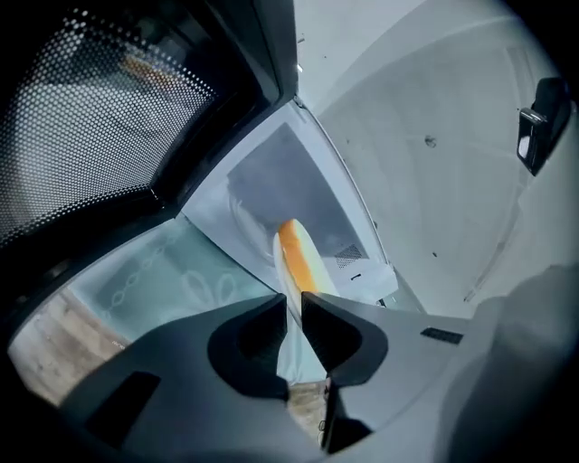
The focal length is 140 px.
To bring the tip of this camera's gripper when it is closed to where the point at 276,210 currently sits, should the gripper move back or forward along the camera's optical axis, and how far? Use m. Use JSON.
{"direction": "forward", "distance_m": 0.124}

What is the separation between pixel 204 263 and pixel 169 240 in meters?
0.075

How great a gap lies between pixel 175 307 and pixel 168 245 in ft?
0.327

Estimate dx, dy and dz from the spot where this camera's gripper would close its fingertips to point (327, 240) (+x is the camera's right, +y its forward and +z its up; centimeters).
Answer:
(6.6, 15.8, 2.9)

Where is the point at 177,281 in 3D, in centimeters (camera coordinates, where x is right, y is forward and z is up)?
(-17.0, 16.3, -8.0)

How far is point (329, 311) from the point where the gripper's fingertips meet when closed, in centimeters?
4.4

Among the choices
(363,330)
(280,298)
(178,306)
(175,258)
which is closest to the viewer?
(363,330)

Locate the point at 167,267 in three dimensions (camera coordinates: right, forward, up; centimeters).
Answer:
(-18.5, 16.0, -5.8)

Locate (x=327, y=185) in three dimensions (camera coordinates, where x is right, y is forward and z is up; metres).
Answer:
(0.057, 0.209, 0.069)

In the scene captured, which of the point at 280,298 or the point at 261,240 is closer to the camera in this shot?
the point at 280,298

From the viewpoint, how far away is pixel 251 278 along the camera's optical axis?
1.029 feet

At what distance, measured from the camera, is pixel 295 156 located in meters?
0.186

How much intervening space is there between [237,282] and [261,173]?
222 mm

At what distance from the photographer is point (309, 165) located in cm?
19.3

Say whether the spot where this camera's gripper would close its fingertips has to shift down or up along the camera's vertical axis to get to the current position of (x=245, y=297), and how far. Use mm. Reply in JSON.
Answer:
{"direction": "down", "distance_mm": 92}

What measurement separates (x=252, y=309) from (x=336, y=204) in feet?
0.672

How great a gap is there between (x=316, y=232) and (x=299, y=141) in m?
0.160

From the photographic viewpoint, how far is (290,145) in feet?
0.579

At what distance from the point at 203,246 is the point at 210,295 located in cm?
9.6

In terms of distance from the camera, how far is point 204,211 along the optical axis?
0.732 ft

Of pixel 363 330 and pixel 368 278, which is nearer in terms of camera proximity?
pixel 363 330

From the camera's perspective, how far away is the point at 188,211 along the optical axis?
0.706 feet

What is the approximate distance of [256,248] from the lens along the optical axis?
27.7 cm

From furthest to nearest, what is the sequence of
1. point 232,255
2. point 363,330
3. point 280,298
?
1. point 232,255
2. point 280,298
3. point 363,330

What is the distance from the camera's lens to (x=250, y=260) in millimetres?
292

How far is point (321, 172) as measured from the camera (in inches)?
7.80

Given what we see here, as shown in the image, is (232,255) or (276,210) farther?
(232,255)
